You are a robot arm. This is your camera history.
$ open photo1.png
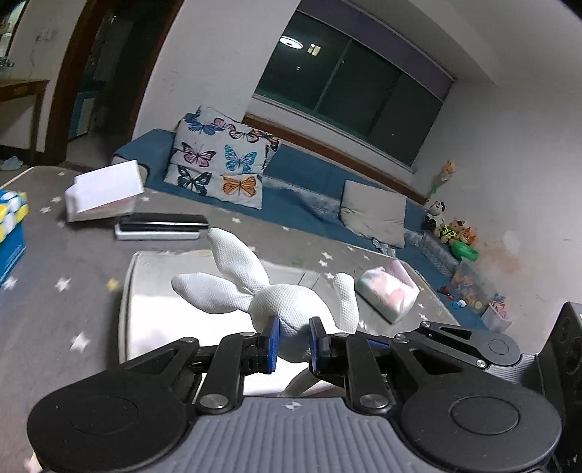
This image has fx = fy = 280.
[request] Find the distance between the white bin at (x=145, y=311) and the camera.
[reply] I'd say 0.31 m.
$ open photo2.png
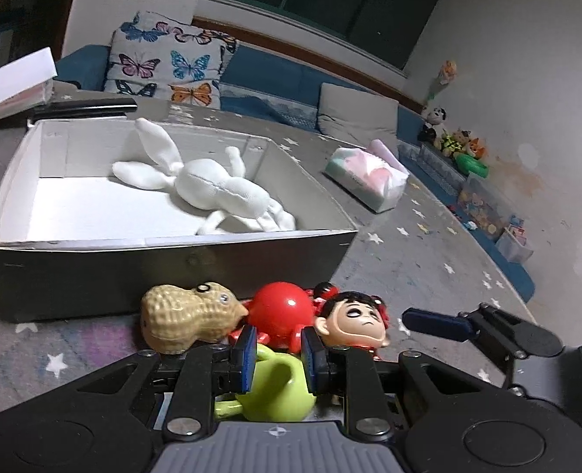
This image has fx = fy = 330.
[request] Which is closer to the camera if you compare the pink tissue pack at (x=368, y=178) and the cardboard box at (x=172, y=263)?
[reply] It looks like the cardboard box is nearer.
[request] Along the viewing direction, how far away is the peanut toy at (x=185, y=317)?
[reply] The peanut toy at (x=185, y=317) sits about 0.18 m away.
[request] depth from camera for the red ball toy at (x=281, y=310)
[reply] 0.22 m, roughly.
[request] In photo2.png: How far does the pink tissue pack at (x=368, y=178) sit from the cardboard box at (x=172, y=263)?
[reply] My estimate is 0.38 m.
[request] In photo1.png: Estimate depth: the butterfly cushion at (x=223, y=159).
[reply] It's roughly 1.59 m from the lens.
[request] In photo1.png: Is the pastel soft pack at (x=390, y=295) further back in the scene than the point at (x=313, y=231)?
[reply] No.
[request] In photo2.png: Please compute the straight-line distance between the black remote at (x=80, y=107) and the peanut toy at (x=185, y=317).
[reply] Just about 0.38 m.
